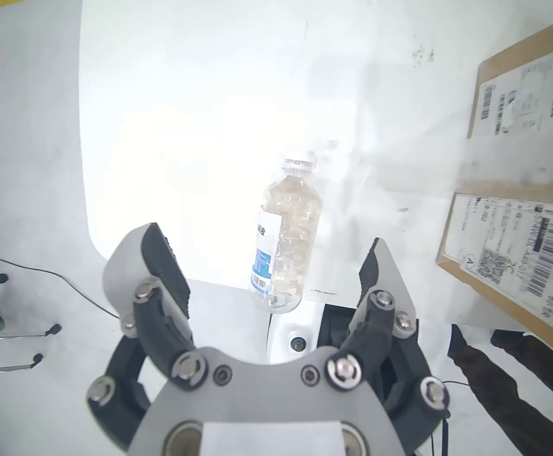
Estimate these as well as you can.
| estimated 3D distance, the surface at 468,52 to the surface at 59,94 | 140.2 centimetres. |
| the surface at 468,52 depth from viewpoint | 19.3 centimetres. |
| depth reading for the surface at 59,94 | 84.6 centimetres. |
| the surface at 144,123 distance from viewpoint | 25.4 centimetres. |
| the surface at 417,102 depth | 21.4 centimetres. |
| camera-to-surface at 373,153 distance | 23.4 centimetres. |
